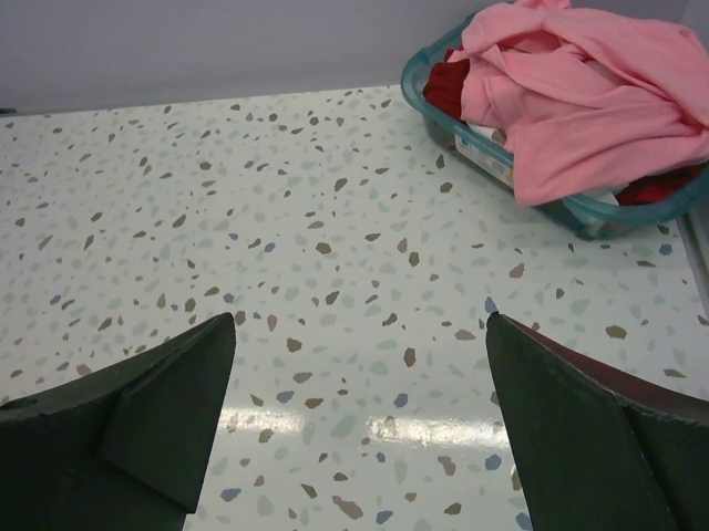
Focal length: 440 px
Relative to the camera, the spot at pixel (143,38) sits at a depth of 68.0 cm.
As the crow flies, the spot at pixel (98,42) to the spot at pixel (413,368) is 71.4 cm.
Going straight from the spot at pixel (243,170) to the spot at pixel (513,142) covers 37.5 cm.
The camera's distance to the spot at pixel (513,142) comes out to 45.3 cm.
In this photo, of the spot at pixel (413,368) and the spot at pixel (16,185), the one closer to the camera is the spot at pixel (413,368).
